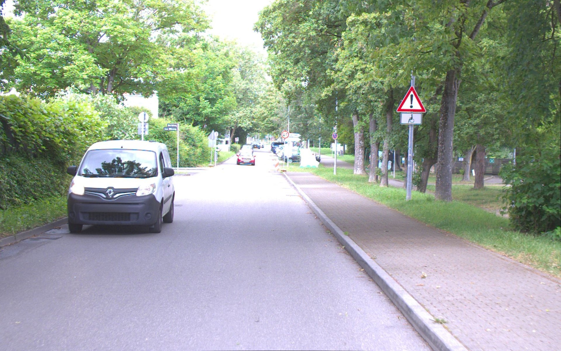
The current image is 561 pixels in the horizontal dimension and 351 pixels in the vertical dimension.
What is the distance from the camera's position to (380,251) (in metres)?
14.9

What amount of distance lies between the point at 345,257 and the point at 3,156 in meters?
7.89

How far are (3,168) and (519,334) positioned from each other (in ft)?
43.8

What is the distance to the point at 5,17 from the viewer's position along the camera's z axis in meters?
14.7

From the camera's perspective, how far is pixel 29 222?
18123 mm

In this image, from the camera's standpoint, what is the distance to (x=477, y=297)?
10081mm

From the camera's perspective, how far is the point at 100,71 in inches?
2063

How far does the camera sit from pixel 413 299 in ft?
32.3

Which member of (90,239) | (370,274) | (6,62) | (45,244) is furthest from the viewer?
(90,239)

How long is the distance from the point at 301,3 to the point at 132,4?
15412 mm

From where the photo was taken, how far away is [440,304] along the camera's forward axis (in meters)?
9.63

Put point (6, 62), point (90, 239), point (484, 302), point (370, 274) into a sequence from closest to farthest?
point (484, 302)
point (370, 274)
point (6, 62)
point (90, 239)

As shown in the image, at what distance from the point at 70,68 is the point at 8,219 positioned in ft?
143

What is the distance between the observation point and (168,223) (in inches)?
770

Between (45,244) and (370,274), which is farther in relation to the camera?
(45,244)

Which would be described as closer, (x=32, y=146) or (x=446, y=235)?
(x=446, y=235)

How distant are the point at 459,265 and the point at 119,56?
152ft

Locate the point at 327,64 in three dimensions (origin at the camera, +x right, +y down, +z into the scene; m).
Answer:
(2.13, -4.68, 43.79)

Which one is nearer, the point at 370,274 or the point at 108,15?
the point at 370,274

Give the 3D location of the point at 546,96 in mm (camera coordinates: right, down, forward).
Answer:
(4642, -1300, 17336)

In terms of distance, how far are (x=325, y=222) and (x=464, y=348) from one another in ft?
50.6

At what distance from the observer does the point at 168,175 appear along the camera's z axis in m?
19.9

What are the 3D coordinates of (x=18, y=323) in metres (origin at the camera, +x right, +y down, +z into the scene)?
(-2.39, 1.38, 9.20)
